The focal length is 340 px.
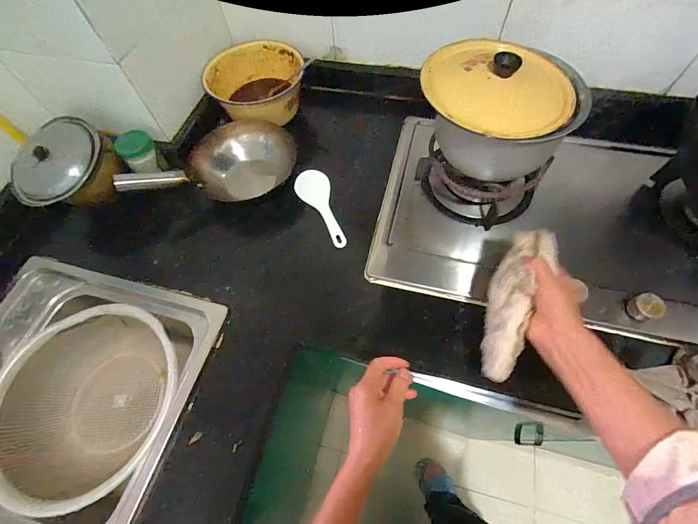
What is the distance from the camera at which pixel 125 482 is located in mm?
455

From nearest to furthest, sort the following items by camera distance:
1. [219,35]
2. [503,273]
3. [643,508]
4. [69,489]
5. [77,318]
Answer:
[643,508] < [503,273] < [69,489] < [77,318] < [219,35]

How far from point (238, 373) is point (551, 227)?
706 mm

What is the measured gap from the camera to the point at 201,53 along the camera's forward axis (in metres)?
0.717

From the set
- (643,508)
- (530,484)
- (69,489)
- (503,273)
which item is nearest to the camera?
(643,508)

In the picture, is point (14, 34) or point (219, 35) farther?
point (219, 35)

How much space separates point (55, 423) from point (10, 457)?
62 millimetres

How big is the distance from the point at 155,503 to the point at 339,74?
0.835 m

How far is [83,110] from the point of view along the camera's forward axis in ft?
2.429

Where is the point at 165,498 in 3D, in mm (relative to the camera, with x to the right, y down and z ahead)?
(-238, 307, 441)

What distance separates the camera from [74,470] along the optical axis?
53.5 cm

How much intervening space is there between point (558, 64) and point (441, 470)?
42.20 inches

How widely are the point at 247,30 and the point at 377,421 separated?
888 mm

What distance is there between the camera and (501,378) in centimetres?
41.1

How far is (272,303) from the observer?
588 millimetres

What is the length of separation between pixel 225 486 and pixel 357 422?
0.826ft

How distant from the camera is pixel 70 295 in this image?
597 mm

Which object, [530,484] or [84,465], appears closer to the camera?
[84,465]

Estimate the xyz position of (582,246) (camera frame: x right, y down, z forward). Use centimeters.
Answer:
(50.2, -3.3, 73.1)

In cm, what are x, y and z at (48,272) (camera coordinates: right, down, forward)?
(-53.9, 1.9, 60.7)

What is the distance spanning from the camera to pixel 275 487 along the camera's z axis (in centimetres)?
51.0

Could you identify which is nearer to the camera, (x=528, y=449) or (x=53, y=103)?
(x=53, y=103)

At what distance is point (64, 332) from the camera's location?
0.581 metres
